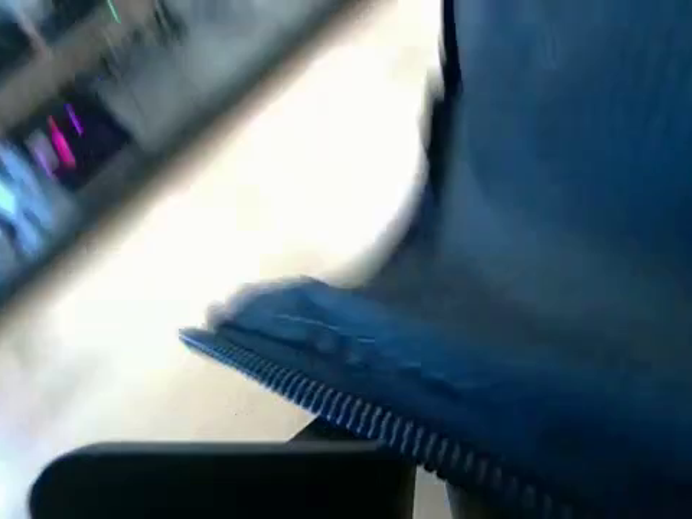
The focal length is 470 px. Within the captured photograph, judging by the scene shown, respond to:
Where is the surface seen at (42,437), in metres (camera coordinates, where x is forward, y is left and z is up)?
(0.273, 0.171, -0.101)

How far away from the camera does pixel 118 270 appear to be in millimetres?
357

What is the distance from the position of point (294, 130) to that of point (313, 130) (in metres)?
0.023

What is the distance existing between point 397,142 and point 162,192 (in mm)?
228

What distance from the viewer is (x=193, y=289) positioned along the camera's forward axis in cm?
28.9

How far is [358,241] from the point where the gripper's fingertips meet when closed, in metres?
0.133

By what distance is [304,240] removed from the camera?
262mm

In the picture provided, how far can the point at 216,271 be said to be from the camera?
287 mm

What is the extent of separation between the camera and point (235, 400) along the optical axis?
0.215m

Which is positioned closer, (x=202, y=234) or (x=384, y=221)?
(x=384, y=221)

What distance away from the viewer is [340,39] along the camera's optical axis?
16.42 inches

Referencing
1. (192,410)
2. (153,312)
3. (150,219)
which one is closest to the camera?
(192,410)

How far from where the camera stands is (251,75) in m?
0.481

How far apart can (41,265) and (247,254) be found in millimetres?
271

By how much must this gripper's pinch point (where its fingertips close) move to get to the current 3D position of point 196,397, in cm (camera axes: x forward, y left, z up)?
(12.1, 8.9, -4.6)

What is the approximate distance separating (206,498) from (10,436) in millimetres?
331

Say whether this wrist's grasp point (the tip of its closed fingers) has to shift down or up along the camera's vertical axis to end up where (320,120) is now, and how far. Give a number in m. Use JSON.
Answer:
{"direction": "up", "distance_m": 0.121}

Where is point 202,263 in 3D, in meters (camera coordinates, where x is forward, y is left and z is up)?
(0.302, 0.090, -0.002)

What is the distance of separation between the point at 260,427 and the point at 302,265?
0.282 ft

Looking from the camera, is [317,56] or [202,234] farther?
[317,56]

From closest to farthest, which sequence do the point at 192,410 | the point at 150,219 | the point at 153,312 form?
the point at 192,410 → the point at 153,312 → the point at 150,219

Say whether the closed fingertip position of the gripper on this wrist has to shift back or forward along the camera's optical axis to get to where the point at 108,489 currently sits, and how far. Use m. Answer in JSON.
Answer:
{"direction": "back", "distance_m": 0.073}

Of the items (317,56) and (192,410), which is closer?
(192,410)

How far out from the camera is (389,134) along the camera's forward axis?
0.283 meters

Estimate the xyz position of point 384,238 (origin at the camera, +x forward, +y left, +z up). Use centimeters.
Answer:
(22.9, -1.9, 1.0)

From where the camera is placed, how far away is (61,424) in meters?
0.272

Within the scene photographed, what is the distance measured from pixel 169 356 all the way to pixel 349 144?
16.5 centimetres
